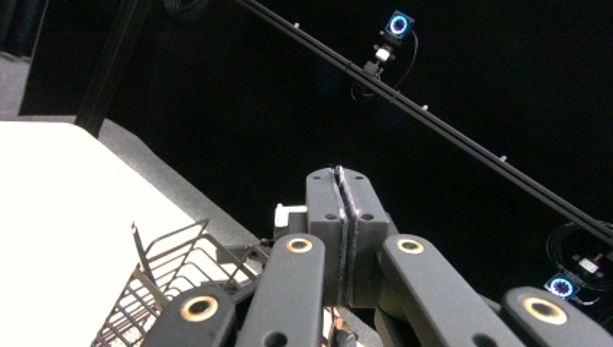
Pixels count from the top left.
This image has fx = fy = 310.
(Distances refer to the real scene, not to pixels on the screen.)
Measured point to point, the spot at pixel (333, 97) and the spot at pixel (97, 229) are 99.6 centimetres apart.
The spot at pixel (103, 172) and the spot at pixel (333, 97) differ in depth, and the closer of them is the spot at pixel (103, 172).
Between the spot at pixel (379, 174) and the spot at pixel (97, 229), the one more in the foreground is the spot at pixel (97, 229).
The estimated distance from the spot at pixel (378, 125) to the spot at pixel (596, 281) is 90.6 centimetres.
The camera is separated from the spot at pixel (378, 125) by 119.4 centimetres.
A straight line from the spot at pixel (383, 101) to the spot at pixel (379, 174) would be 27.6 centimetres long.
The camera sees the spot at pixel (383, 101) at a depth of 117.2 centimetres.
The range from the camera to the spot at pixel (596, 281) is 105.4 centimetres.
